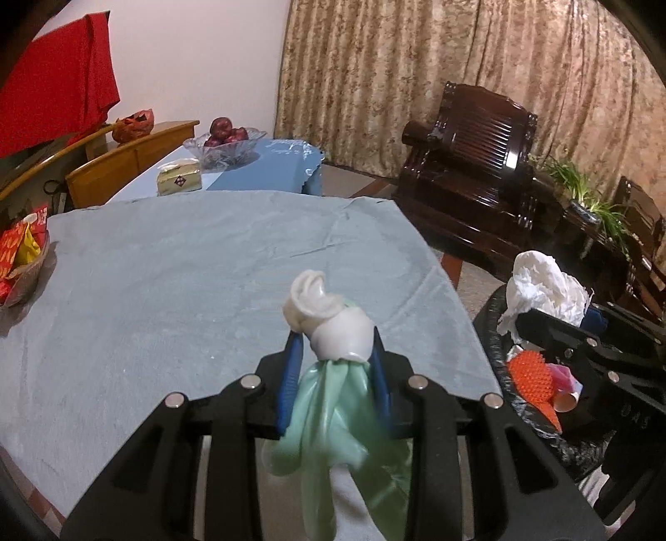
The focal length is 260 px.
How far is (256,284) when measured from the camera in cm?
33.4

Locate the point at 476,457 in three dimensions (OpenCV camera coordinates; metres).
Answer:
(0.043, 0.056, 0.053)

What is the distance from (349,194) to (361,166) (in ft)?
1.911

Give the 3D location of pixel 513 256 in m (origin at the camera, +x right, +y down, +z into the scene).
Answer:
(0.942, -0.086, 1.105)

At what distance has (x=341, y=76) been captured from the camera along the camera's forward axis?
172.7 centimetres

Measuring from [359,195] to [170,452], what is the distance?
1.833m

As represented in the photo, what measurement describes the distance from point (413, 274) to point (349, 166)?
2.095m

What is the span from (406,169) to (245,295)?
1.199 m

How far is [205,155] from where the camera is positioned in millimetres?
614

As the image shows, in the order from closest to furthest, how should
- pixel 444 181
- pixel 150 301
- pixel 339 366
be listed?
pixel 339 366 → pixel 150 301 → pixel 444 181

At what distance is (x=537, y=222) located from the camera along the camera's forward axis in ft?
4.521

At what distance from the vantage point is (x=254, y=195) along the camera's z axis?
20.33 inches

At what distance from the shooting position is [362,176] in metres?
2.096

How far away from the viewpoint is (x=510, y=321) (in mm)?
114

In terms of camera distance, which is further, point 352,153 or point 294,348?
point 352,153

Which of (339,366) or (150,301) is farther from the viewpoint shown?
(150,301)

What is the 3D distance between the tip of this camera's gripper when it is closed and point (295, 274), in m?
0.233

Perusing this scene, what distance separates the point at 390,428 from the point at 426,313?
26.6 cm

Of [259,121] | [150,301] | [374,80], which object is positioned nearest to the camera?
[150,301]

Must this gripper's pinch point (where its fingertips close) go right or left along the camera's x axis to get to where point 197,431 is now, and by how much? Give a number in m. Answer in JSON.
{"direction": "left", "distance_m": 0.045}

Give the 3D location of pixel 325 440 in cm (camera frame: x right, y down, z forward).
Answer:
(-0.3, 6.1, 8.0)

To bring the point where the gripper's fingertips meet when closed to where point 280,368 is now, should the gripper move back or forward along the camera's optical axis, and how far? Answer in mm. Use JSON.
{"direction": "back", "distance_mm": 41}

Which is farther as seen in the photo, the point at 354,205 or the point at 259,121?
the point at 259,121

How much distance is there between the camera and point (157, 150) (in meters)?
0.993

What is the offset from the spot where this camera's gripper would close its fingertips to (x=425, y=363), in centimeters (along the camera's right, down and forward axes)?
(10.2, 6.6, 13.1)

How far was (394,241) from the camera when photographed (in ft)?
1.427

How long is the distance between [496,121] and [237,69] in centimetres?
202.7
